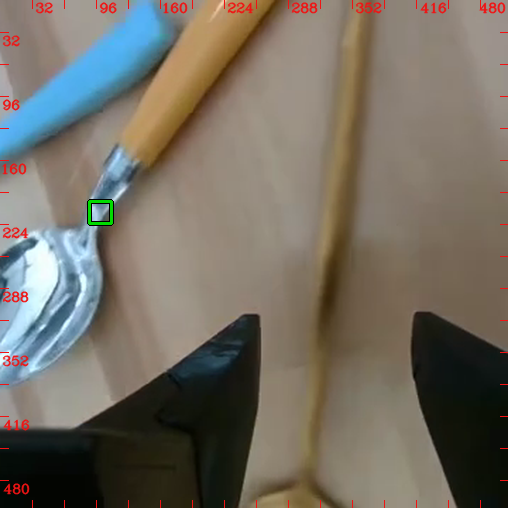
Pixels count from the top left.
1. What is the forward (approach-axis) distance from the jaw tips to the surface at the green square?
Projected onto the approach axis, the distance from the fingertips to the surface at the green square comes to 1.7 inches.
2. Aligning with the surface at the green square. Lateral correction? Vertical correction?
Before approaching the surface at the green square, the arm must first move 2.7 inches to the left and 0.8 inches up.
